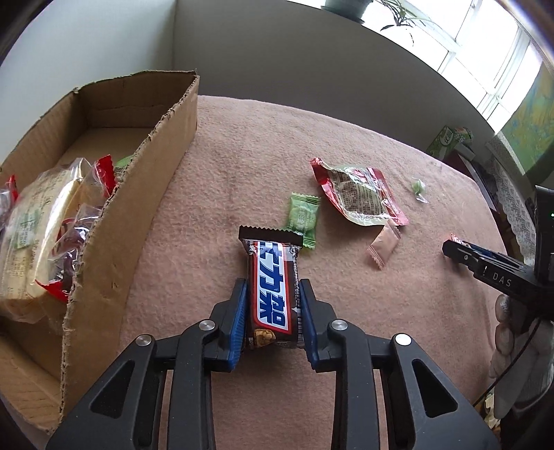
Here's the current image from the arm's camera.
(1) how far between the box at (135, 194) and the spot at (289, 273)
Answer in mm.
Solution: Around 91 millimetres, point to point.
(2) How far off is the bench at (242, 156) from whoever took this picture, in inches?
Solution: Roughly 7.2 inches from the viewpoint.
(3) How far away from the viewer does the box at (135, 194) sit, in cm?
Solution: The box at (135, 194) sits about 8.9 centimetres away.
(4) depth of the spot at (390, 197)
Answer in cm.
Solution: 20.6 centimetres from the camera.
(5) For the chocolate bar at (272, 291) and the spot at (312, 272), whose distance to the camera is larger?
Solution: The more distant is the spot at (312, 272).
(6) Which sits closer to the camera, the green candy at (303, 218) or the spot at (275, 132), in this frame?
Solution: I'd say the green candy at (303, 218).
